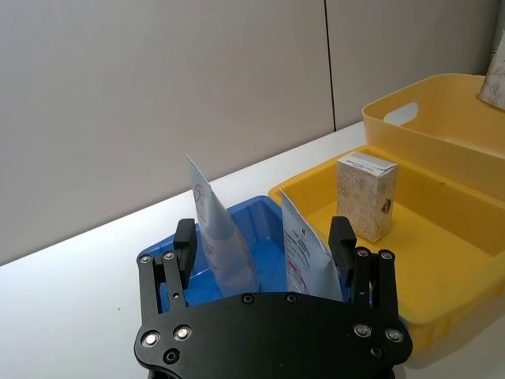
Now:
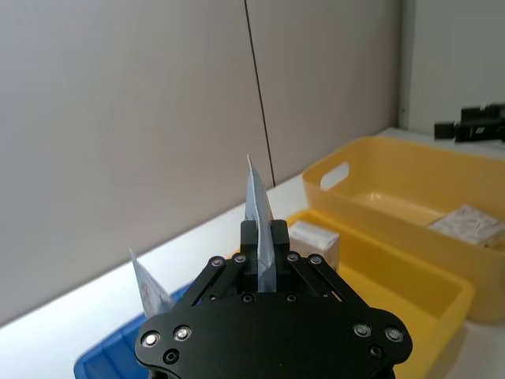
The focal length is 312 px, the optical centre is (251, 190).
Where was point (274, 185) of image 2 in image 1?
[335, 129]
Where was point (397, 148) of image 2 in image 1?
[478, 85]
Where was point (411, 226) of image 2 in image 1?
[482, 156]
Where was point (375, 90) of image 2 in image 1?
[462, 27]
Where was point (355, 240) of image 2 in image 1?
[415, 175]
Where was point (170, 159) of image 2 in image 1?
[229, 94]
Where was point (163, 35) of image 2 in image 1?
out of view
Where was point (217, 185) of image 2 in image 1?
[275, 126]
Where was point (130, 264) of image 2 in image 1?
[188, 190]
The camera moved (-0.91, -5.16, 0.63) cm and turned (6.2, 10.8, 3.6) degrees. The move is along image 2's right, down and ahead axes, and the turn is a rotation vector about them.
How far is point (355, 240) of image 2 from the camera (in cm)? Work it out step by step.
Match in image 1: (415, 175)
Lens distortion: small
Without the rotation = (415, 175) rotated by (-6.2, -10.8, -3.6) degrees = (346, 201)
Shift in y = 201 - 240 = -39 px
Pixels from centre = 201 - 190 = 11 px
Depth = (focal length * move down - pixels from centre * move ahead) / shift = (312 * (-5.16) - 11 * 0.63) / (-39) = (-1609.92 - 6.93) / (-39) = -1616.85 / (-39) = 41.5 cm
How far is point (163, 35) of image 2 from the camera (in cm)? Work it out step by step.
Match in image 1: out of view, so can't triangulate
Depth by eye ≈ 44.7 cm
